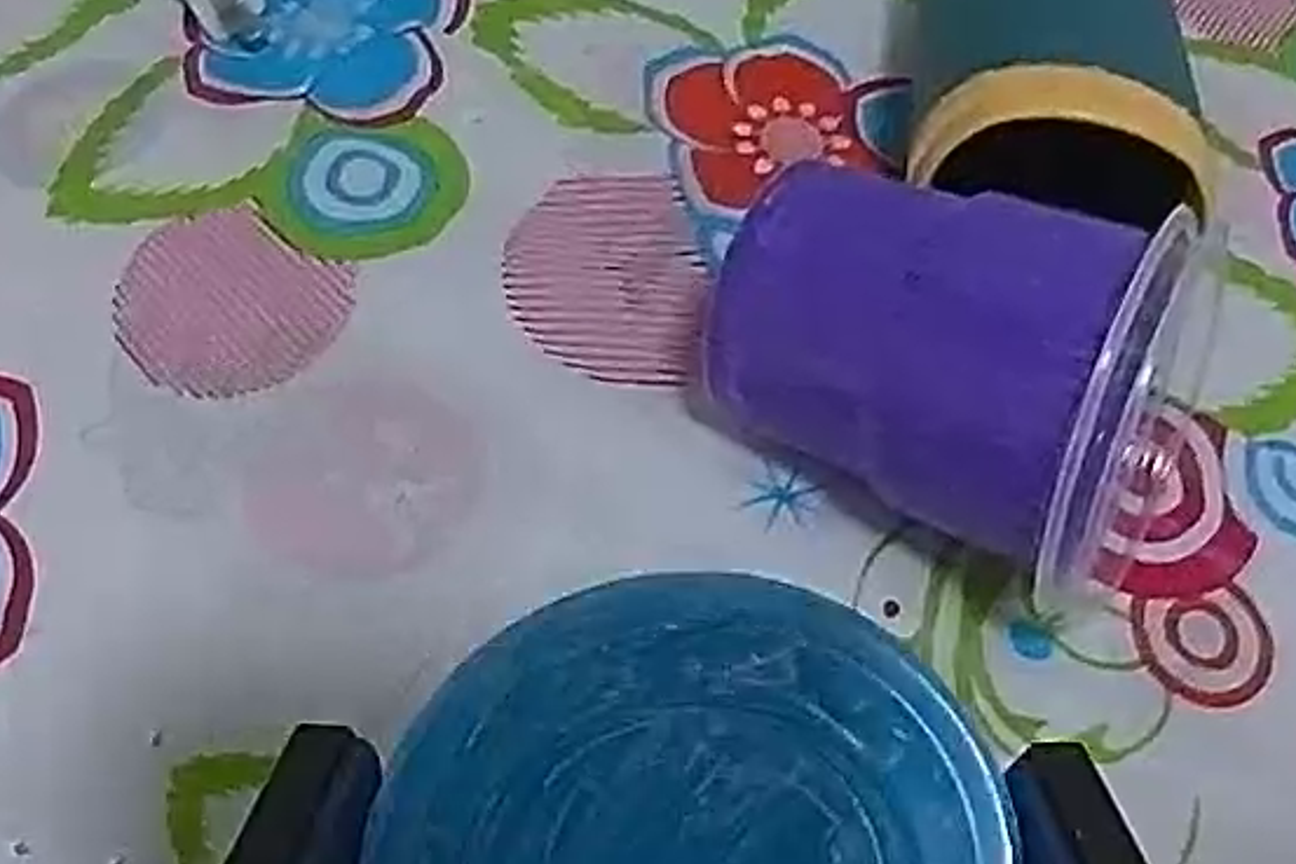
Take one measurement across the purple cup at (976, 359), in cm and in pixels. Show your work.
Physical size ≈ 7.8 cm
Opposite edges: (723, 265), (1144, 422)
Size in pixels = √((1144 − 723)² + (422 − 265)²) = 449 px
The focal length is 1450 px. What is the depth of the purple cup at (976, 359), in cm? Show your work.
Distance = focal length × physical size ÷ size in pixels = 1450 × 7.8 ÷ 449 = 25.2 cm
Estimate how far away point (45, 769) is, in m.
0.227
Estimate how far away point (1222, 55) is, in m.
0.388
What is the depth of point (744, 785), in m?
0.104
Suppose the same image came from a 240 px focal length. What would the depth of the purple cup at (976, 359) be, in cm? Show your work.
Distance = focal length × physical size ÷ size in pixels = 240 × 7.8 ÷ 449 = 4.2 cm
